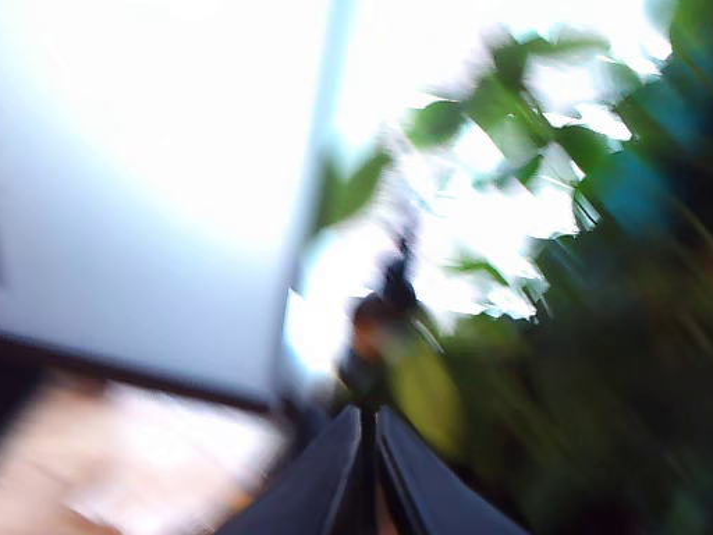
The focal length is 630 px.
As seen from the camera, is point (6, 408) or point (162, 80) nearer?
point (162, 80)

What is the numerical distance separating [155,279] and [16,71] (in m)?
0.107

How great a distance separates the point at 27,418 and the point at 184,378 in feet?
0.602

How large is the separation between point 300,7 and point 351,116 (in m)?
0.042

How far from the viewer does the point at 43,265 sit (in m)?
0.321

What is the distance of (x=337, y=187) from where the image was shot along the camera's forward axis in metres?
0.271

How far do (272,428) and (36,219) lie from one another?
21.4 centimetres

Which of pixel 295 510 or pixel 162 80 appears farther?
pixel 162 80

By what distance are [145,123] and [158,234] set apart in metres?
0.055

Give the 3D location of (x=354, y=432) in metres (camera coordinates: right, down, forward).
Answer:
(0.000, 0.030, 0.115)

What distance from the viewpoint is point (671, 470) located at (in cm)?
28.1

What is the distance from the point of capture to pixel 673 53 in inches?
12.13

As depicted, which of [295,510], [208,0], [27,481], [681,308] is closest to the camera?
[295,510]

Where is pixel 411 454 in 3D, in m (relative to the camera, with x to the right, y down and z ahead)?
(0.009, 0.032, 0.106)

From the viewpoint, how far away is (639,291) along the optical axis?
288 mm

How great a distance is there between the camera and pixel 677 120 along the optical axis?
0.313 m

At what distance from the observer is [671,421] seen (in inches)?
10.67

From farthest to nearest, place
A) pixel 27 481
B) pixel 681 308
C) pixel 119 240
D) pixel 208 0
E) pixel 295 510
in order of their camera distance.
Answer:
1. pixel 27 481
2. pixel 119 240
3. pixel 681 308
4. pixel 208 0
5. pixel 295 510

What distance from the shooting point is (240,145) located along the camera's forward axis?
0.261 metres

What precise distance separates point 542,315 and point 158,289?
19.2 cm

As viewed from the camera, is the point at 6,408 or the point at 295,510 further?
the point at 6,408

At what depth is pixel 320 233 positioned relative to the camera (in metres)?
0.285

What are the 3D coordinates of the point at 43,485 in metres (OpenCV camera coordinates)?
(-0.211, 0.148, 0.426)
